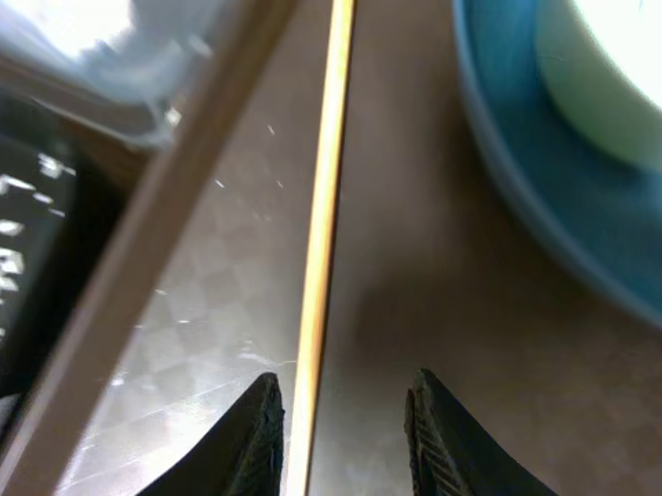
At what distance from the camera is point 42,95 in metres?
0.160

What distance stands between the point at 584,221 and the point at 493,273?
36 mm

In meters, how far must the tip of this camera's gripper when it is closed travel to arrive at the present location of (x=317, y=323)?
0.060

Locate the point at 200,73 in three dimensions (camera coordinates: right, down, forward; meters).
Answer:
(-0.047, -0.063, 0.160)

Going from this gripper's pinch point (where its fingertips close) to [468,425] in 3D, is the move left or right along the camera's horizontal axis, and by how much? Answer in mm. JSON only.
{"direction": "right", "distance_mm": 21}

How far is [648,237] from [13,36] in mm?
230

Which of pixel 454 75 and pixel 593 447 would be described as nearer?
pixel 593 447

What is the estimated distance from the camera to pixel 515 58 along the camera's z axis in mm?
153

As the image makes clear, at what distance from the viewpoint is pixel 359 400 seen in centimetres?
15.0

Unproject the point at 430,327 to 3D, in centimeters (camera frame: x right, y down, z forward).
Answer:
(3.4, 2.7, 15.3)

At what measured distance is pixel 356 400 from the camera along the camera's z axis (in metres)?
0.150

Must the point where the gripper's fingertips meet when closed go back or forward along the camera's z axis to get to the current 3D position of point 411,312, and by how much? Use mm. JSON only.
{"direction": "forward", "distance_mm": 59}

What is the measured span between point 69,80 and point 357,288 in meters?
0.125

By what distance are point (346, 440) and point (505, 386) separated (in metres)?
0.056

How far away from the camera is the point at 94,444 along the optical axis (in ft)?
0.490

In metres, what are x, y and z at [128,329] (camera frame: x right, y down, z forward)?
(-0.069, 0.028, 0.153)

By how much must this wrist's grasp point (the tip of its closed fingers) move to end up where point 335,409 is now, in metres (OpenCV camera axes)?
(0.001, 0.020, 0.055)

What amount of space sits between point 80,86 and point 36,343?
8.9 centimetres

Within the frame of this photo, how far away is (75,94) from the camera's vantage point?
0.160 meters

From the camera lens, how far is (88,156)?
160 mm

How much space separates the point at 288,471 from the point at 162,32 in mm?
157

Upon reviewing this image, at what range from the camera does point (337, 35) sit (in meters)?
0.169

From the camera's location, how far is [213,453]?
6.2 cm
